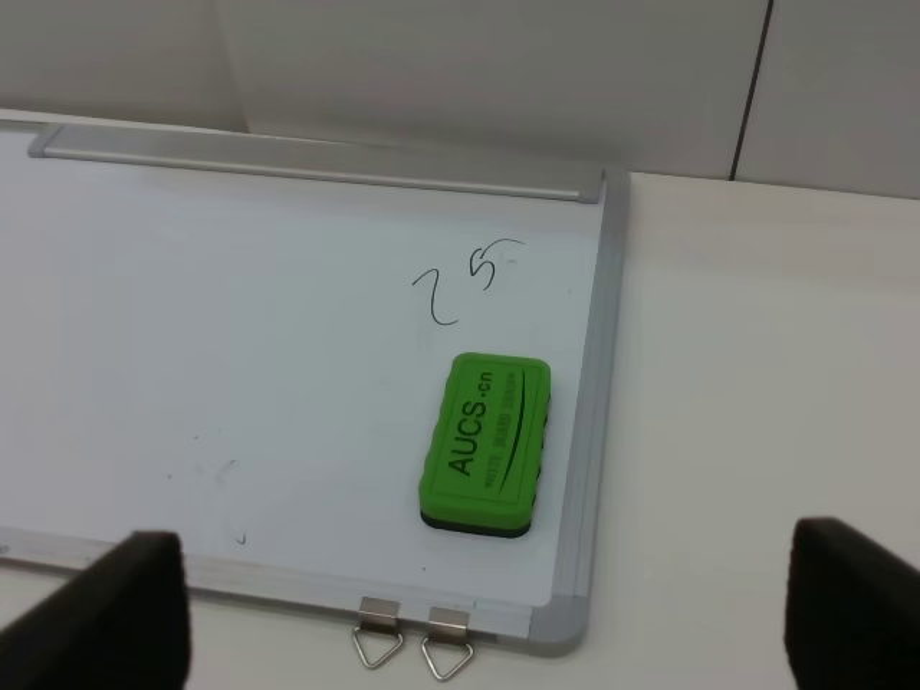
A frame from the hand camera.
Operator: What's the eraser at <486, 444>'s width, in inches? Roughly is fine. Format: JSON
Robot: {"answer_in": 2}
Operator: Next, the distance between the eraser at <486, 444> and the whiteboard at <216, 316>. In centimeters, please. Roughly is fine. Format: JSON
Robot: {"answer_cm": 22}
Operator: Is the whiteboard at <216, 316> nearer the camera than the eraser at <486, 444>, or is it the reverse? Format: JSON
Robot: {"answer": "eraser"}
